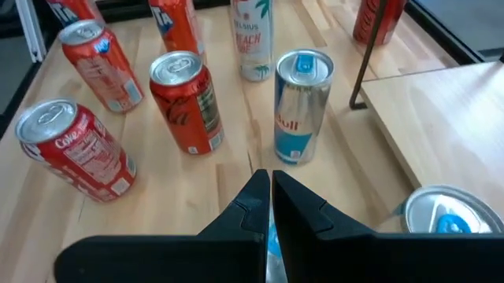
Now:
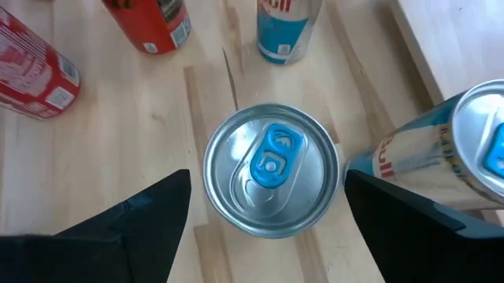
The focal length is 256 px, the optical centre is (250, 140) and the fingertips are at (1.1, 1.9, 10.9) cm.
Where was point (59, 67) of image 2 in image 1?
[125, 163]
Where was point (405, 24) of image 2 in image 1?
[389, 135]
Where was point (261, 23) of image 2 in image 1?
[277, 135]
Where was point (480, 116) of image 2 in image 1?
[427, 209]
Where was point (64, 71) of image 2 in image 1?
[127, 167]
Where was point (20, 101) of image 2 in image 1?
[94, 187]
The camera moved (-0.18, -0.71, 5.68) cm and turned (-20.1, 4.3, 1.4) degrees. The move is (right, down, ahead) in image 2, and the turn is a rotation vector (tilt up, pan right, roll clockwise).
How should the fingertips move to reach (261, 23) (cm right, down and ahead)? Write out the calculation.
Match in image 1: (277, 135)
Lens distortion: small, but there's too little parallax to triangulate reliably
Depth ≈ 21.8 cm
Right of the camera = (x - centre x) · depth / focal length = (261 - 250) · 21.8 / 256 = 0.9 cm
Down from the camera = (y - centre y) · depth / focal length = (23 - 140) · 21.8 / 256 = -10.0 cm
Offset = (right, down, depth) - fingertips = (0.9, -10.0, 21.8) - (1.1, 1.9, 10.9) = (-0.2, -11.9, 10.9) cm
Between the fingers? no
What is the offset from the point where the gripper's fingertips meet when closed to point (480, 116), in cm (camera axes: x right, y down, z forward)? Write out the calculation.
Match in image 1: (427, 209)
Lens distortion: small
With the camera's turn undone = (427, 209) rotated by (20.1, -4.3, -1.4) degrees = (396, 113)
Parallax in x = 396 - 480 = -84 px
Pixels from centre = 396 - 250 = 146 px
Depth = (focal length · move right - pixels from centre · move ahead) / parallax = (256 · (-0.18) - 146 · 5.68) / (-84) = (-46.08 - 829.28) / (-84) = -875.36 / (-84) = 10.4 cm
Right of the camera ≈ 9.5 cm
Down from the camera ≈ -1.0 cm
Offset = (right, down, depth) - fingertips = (9.5, -1.0, 10.4) - (1.1, 1.9, 10.9) = (8.4, -2.9, -0.5) cm
Between the fingers? no
